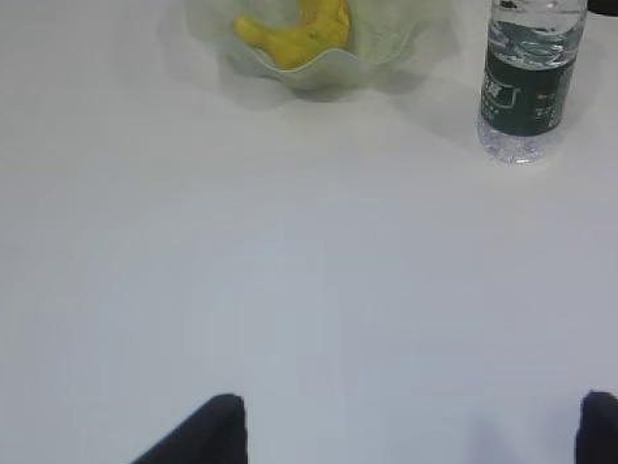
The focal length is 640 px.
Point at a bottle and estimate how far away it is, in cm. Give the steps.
Pixel: (537, 17)
Edges: (486, 62), (571, 74)
Apparent size = √((571 − 486)² + (74 − 62)²) = 86 px
True size ≈ 5.6 cm
Distance = focal length × true size ÷ apparent size = 640 × 5.6 ÷ 86 = 41.7 cm
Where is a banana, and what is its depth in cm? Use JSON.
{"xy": [323, 30], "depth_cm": 49.3}
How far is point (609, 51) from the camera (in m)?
0.560
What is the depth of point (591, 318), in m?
0.394
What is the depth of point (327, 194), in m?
0.454
